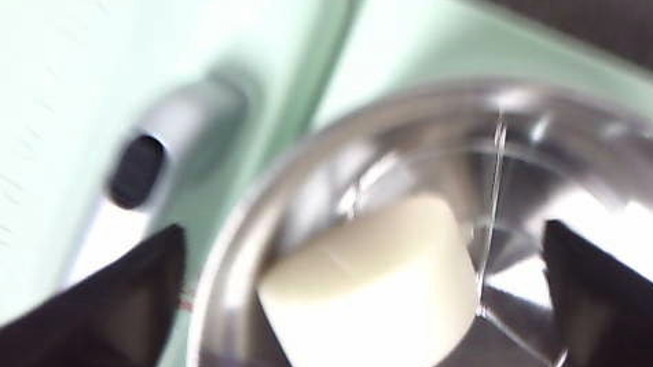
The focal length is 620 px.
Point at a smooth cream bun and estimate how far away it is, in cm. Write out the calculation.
Location: (374, 309)
Opposite edges: (283, 349), (469, 256)
Size in pixels = sqrt((469 - 283)**2 + (349 - 256)**2) = 208 px
Physical size ~ 5.8 cm
Distance = focal length * physical size / size in pixels = 620 * 5.8 / 208 = 17.3 cm
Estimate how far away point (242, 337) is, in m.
0.17
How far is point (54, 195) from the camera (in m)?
0.22
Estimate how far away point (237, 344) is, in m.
0.17
